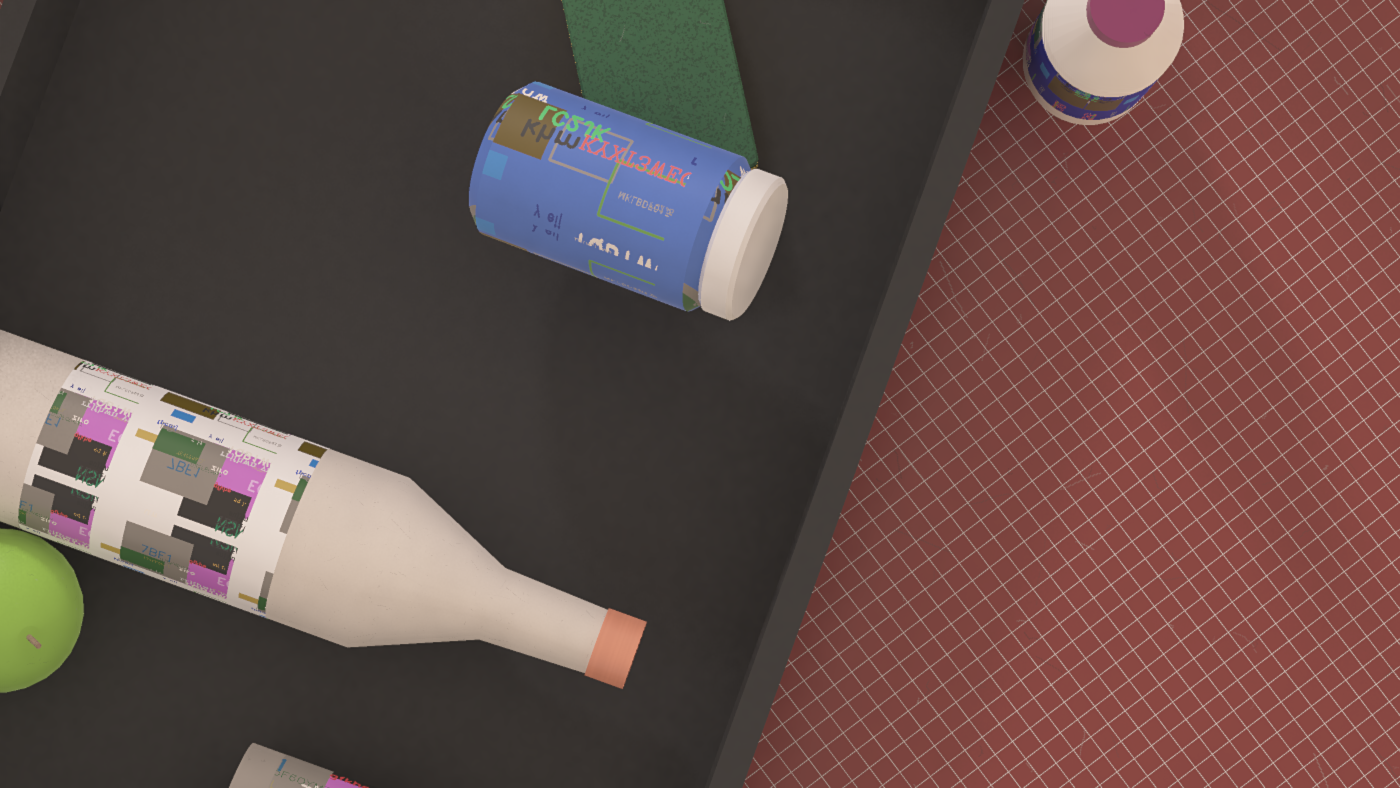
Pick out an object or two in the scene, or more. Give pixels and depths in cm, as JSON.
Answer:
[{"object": "jar", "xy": [626, 201], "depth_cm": 133.5}]

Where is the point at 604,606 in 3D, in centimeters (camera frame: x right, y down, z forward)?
(-4.1, 9.2, 142.9)

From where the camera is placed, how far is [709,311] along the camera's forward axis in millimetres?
1355

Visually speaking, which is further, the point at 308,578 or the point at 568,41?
the point at 568,41

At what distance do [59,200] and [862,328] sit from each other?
1.165 feet

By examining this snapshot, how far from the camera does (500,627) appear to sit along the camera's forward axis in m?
1.376

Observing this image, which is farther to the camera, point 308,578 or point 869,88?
point 869,88

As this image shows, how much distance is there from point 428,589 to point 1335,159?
17.32 inches

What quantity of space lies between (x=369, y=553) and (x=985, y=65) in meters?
0.326

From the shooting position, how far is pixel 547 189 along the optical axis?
1.342 m

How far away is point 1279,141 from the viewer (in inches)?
56.94

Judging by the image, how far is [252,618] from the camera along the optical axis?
4.684ft

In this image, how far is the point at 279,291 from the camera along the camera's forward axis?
1437 mm

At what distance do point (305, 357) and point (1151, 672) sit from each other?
392 millimetres

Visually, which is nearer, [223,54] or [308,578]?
[308,578]

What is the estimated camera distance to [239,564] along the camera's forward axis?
135.9 centimetres

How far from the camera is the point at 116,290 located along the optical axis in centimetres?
143.7

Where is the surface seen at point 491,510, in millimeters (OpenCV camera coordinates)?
(-91, 51, 1431)
